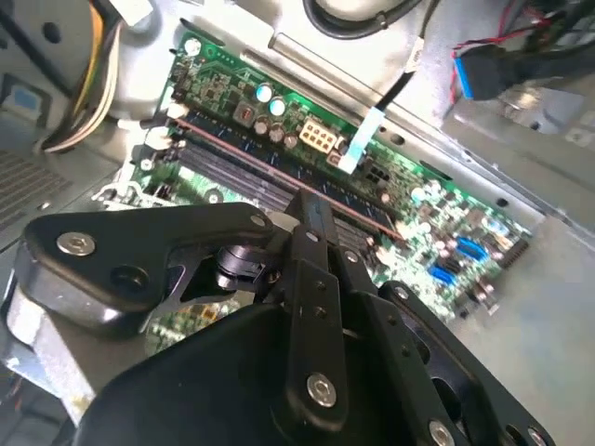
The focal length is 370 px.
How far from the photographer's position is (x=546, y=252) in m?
0.227

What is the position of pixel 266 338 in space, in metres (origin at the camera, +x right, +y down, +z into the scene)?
(-0.006, 0.025, 0.078)

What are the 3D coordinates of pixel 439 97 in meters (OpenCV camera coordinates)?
(0.084, -0.074, 0.215)

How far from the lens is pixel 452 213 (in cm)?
23.2

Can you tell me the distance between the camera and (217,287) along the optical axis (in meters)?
0.106

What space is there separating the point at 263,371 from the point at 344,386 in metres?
0.016

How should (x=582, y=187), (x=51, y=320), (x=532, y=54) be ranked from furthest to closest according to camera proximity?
1. (x=532, y=54)
2. (x=582, y=187)
3. (x=51, y=320)

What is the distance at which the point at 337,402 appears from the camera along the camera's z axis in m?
0.061

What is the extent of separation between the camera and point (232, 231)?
10.2cm

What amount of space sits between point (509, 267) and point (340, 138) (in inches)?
5.83

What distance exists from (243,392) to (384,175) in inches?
6.67

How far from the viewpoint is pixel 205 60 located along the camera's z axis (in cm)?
19.2

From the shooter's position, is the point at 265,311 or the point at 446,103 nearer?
the point at 265,311

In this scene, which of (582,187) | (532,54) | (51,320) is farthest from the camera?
(532,54)

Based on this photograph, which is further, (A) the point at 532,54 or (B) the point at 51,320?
(A) the point at 532,54

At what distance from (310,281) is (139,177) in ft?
0.549

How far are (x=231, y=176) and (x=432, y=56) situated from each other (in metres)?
0.132

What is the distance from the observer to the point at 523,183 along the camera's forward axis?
0.138 meters

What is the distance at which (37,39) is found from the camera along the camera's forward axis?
196 mm

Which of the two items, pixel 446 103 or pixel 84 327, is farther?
pixel 446 103

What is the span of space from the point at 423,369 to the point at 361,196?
0.492 feet

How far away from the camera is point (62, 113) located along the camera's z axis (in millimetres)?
214

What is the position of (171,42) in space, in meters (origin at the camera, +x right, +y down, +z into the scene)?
(-0.068, -0.098, 0.197)
